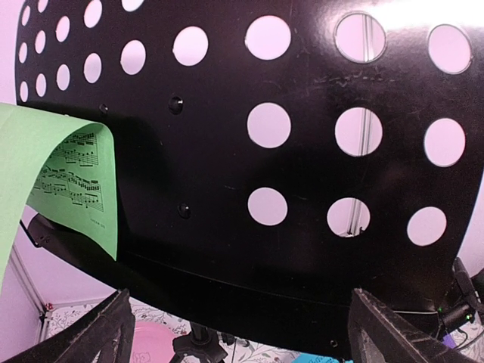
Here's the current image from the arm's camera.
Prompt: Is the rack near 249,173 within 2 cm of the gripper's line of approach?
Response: no

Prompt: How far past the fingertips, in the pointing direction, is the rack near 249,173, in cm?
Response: 5.9 cm

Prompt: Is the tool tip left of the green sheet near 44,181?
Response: no

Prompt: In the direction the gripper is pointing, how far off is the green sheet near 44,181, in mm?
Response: 129 mm

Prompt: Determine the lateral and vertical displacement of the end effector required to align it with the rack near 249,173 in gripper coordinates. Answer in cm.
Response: right 0.5 cm, then up 3.2 cm

